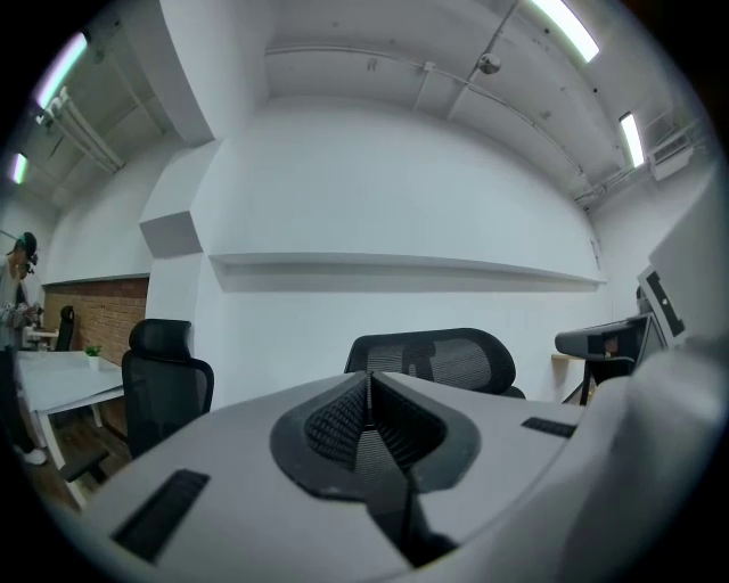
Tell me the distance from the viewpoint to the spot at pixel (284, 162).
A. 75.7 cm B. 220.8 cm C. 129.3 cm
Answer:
A. 75.7 cm
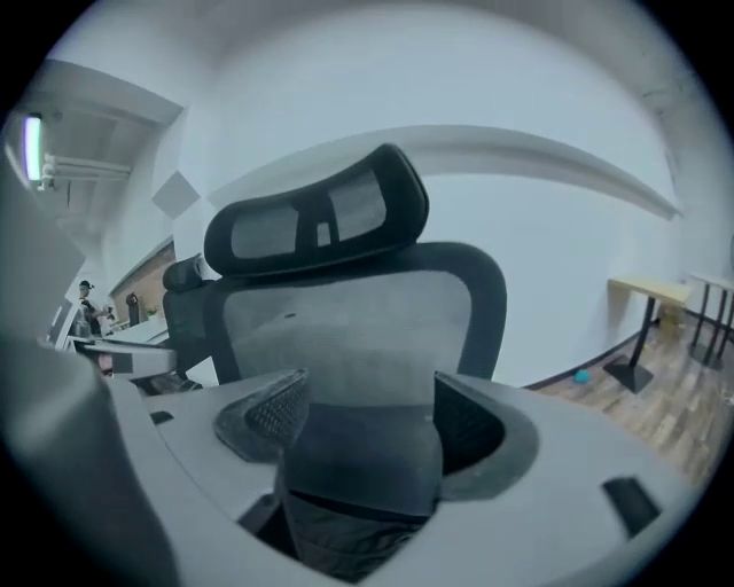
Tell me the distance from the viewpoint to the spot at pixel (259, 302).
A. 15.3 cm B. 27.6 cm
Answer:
B. 27.6 cm
